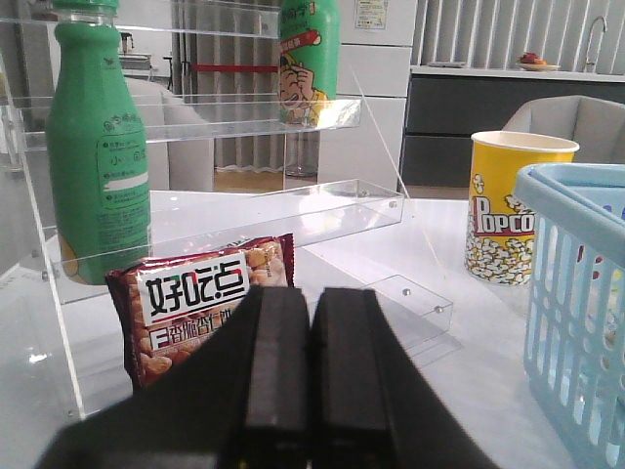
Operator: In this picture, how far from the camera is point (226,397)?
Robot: Along the camera's viewing axis, point (226,397) is 2.8 in out.
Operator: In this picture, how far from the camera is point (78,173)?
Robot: Along the camera's viewing axis, point (78,173) is 12.8 in out.
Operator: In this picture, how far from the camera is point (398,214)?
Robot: Along the camera's viewing axis, point (398,214) is 20.7 in out.
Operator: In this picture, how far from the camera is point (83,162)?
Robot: Along the camera's viewing axis, point (83,162) is 12.7 in out.
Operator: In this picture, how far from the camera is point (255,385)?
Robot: Along the camera's viewing axis, point (255,385) is 3.0 in out.
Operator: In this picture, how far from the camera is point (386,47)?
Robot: Along the camera's viewing axis, point (386,47) is 127.1 in out.
